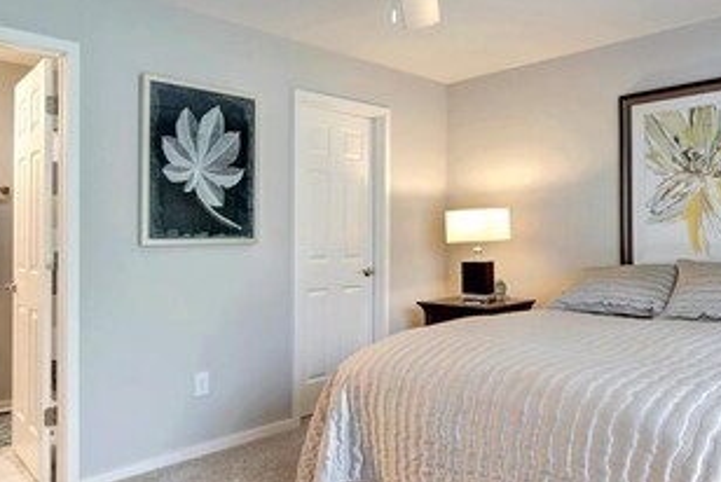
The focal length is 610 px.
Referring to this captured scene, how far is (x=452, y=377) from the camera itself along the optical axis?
200 cm

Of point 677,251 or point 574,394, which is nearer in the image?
point 574,394

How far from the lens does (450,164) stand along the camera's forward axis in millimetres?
4644

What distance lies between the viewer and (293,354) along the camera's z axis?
3.74 m

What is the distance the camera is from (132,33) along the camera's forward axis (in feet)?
10.0

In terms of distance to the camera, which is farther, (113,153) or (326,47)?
(326,47)

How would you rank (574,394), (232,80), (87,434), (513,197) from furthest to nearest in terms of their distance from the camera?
(513,197) → (232,80) → (87,434) → (574,394)

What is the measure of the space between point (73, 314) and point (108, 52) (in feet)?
4.05

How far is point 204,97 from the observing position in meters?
3.29

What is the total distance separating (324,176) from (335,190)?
130mm

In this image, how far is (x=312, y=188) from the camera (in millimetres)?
3913

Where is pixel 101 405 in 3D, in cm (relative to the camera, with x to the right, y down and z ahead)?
(-119, 77, 295)

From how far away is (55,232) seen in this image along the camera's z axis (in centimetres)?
290

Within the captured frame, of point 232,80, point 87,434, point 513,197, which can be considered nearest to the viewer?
point 87,434

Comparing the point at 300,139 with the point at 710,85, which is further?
the point at 300,139

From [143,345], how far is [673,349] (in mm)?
2396

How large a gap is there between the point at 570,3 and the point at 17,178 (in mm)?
3027

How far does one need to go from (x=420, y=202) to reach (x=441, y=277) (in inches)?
24.7

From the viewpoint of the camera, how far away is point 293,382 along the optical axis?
147 inches

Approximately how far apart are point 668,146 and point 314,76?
215 cm

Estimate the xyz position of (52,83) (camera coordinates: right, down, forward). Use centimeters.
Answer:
(-139, -72, 291)

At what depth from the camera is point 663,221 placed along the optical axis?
3.37 meters

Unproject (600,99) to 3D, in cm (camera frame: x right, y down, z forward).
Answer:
(152, -89, 370)
